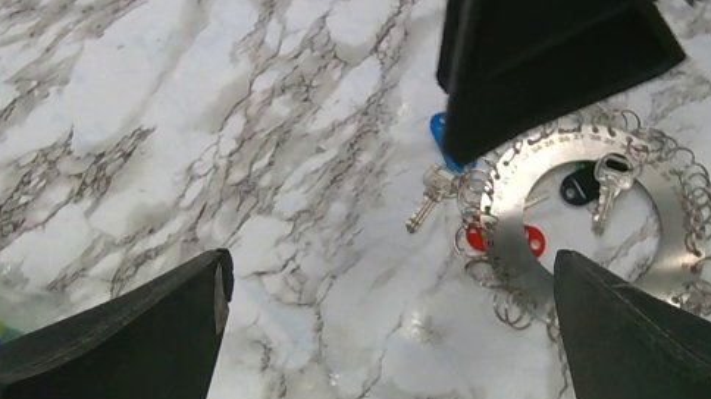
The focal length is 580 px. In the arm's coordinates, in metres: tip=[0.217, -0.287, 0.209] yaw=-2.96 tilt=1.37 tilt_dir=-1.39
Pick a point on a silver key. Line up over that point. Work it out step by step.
Silver key: at (442, 182)
Where the gripper would land: (408, 392)
Error right in the image ≈ 0.022 m
Error up in the image ≈ 0.131 m
Image right, in the arm's axes = (cos(yaw), sin(yaw)) = (cos(-2.96), sin(-2.96)) = (-0.984, -0.181)
Image up, in the arm's axes = (-sin(yaw), cos(yaw)) = (0.181, -0.984)
Move = error right × image right + error up × image up = 0.022 × (-0.984, -0.181) + 0.131 × (0.181, -0.984) = (0.002, -0.133) m
New position = tip + move = (0.217, -0.287) + (0.002, -0.133) = (0.219, -0.420) m
Distance to move = √(0.002² + (-0.133)²) = 0.133 m
Already lined up (within 0.02 m)? 0.133 ≥ 0.02, so no
